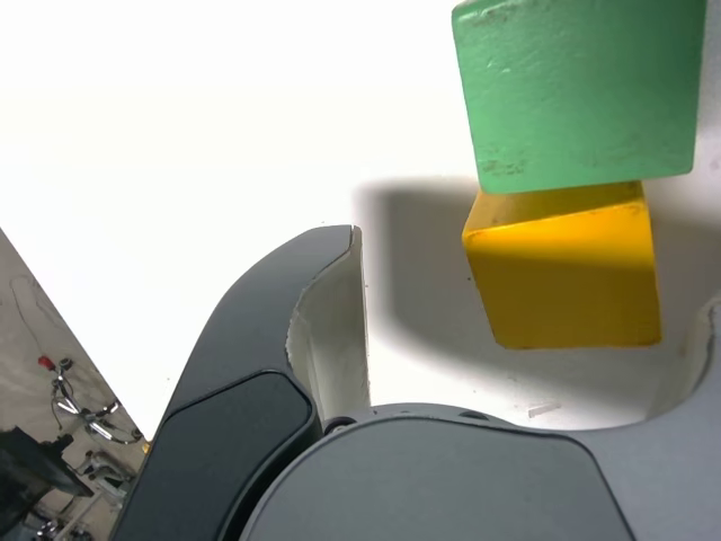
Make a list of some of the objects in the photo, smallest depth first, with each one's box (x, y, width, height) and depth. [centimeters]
1. green cube: [453, 0, 252, 193]; 8.4 cm
2. yellow cube: [463, 181, 198, 167]; 10.3 cm

